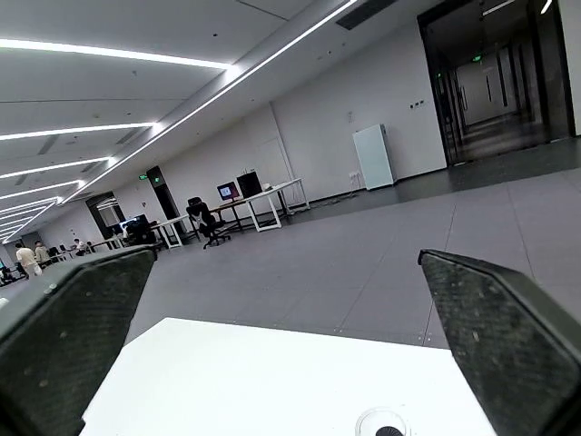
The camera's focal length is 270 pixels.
What distance separates point [471, 374] from the camera?
Around 0.073 m.

How far away does point [517, 283] sit from the point where this was shot?
Around 0.061 m.

Which of the two, point [419, 413] or point [195, 390], is further from the camera?
Point [195, 390].

